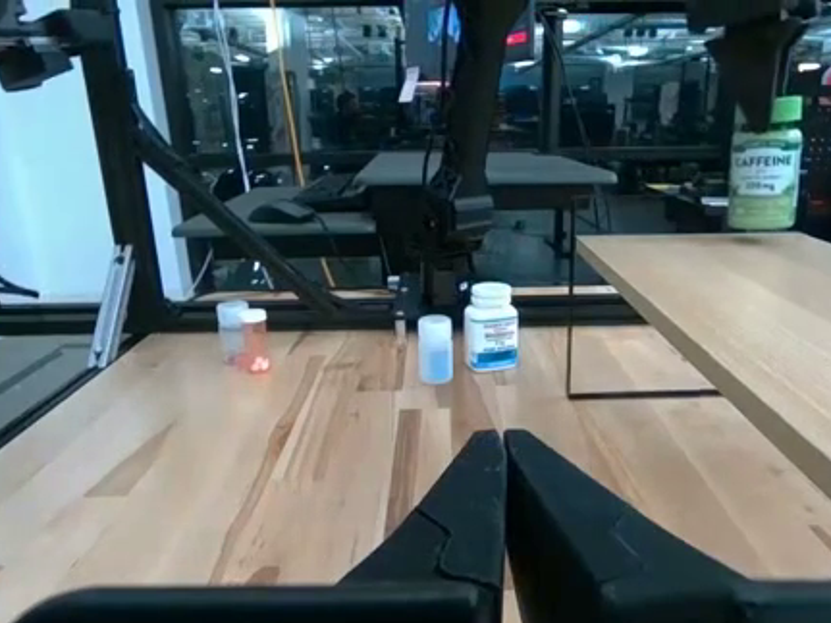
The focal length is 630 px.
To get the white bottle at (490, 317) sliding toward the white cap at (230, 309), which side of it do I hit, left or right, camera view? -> right
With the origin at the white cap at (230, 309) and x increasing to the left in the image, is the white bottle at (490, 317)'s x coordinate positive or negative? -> negative
